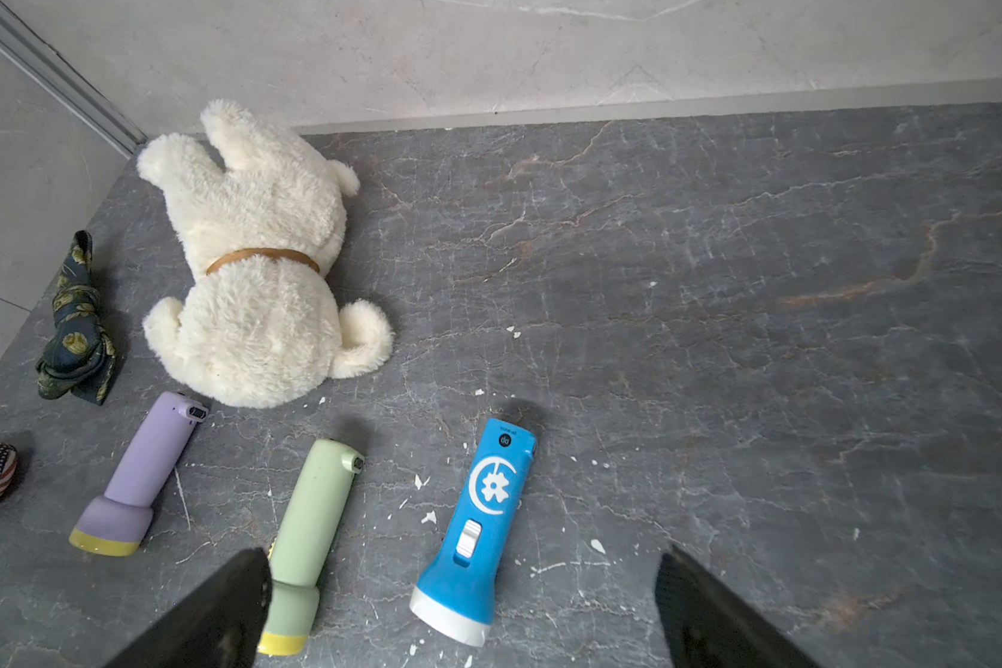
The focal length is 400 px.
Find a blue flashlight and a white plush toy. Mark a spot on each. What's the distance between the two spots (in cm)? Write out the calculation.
Blue flashlight: at (454, 593), depth ~ 22.0 cm
White plush toy: at (255, 339), depth ~ 27.5 cm
Difference across the image ~ 18.9 cm
Depth difference = 27.5 - 22.0 = 5.5 cm
Straight-line distance = sqrt(difference across the image**2 + depth difference**2) = sqrt(18.9**2 + 5.5**2) = 19.7 cm
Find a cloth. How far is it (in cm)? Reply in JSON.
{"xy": [79, 356], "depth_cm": 41.0}
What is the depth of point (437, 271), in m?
0.36
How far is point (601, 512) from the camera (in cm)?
25.2
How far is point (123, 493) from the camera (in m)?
0.32
